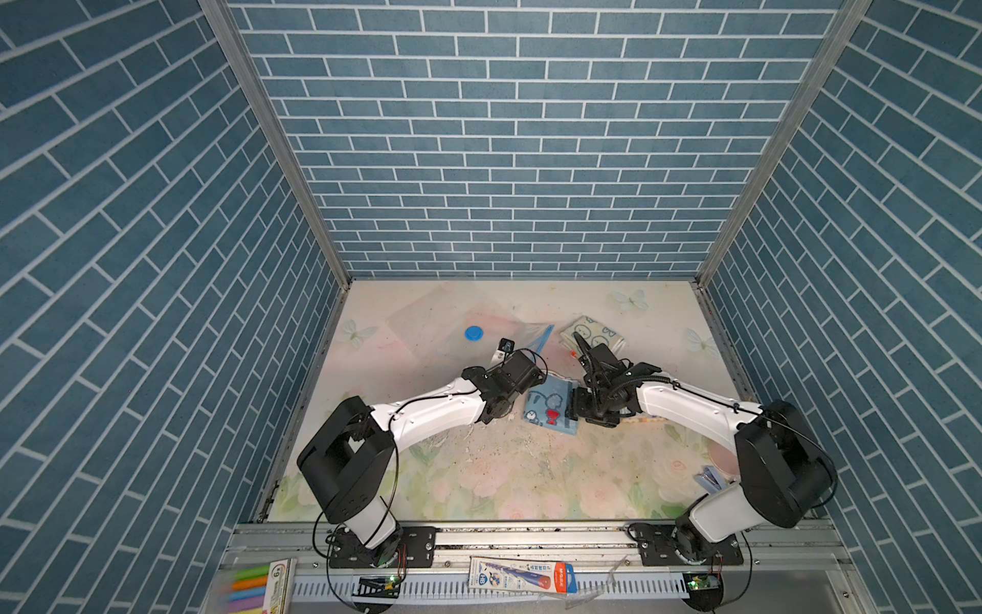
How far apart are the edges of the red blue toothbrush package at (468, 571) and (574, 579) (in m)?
0.20
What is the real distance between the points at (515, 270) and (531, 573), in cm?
83.2
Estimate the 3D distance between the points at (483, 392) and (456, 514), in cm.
36.4
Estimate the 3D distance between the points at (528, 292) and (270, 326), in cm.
71.5
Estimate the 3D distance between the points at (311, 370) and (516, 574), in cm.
75.8
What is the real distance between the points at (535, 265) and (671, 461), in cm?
68.2
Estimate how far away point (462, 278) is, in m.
1.26
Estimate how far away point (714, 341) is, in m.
1.10
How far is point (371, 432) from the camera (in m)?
0.48
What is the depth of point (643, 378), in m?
0.64
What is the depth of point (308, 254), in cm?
107.2
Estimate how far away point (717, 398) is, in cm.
53.7
